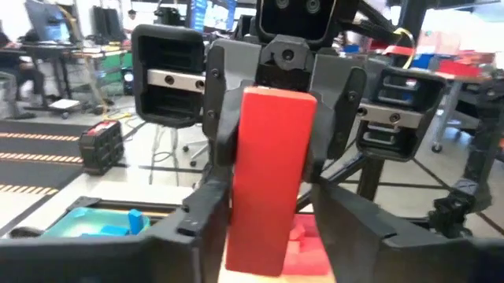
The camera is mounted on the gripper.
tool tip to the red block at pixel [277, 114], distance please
34mm from the fingertips.
